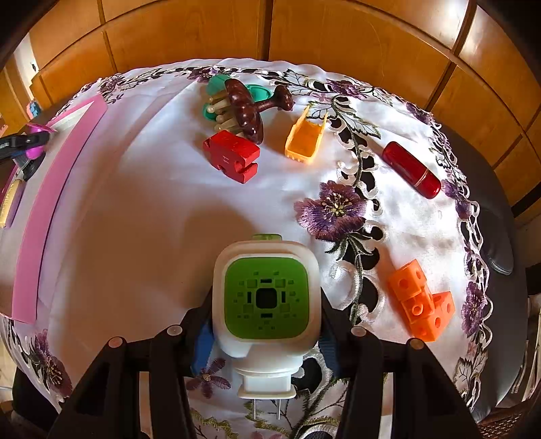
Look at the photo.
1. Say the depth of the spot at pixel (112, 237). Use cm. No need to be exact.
About 13 cm.
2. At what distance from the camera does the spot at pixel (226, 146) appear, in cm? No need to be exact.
About 13 cm.
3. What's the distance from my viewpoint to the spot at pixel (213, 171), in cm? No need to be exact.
Looks like 16 cm.
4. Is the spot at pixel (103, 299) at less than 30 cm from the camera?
Yep.
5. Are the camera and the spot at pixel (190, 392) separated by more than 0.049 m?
Yep.
